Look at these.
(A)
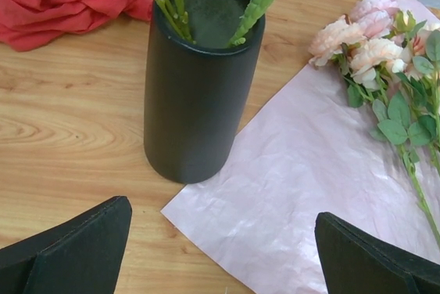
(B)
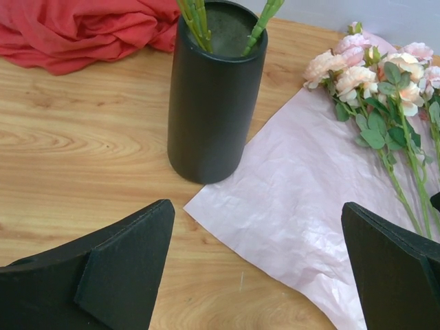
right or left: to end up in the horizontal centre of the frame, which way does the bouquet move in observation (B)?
left

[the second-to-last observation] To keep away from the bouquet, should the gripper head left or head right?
left

